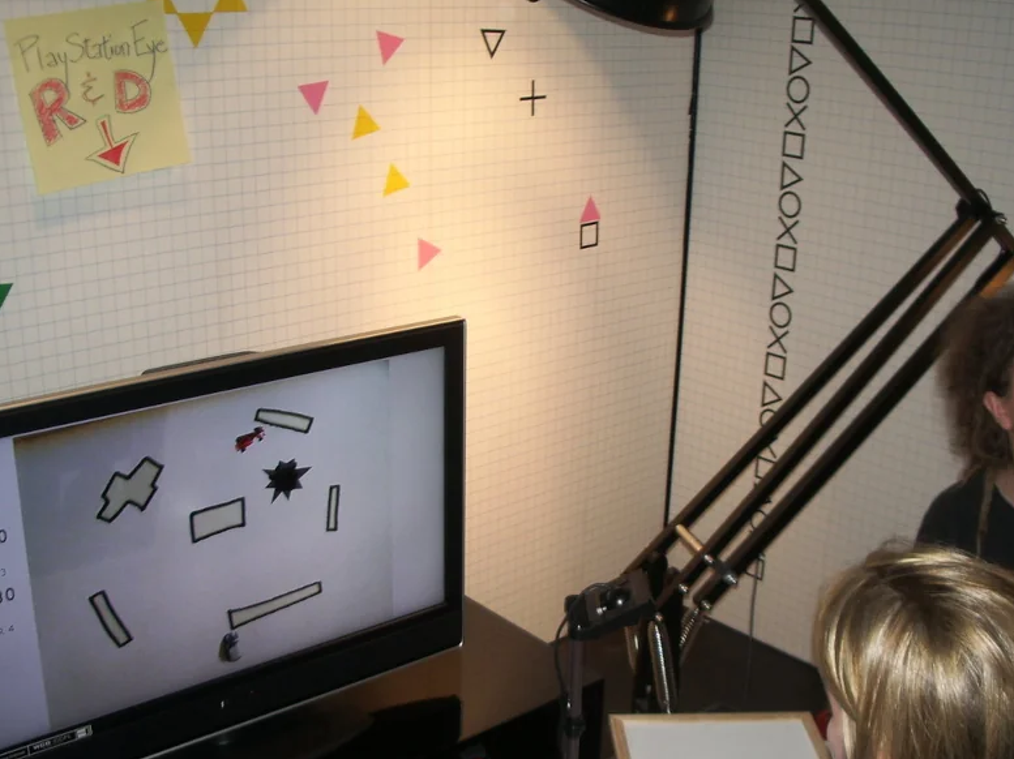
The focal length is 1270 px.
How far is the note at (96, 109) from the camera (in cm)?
209.1
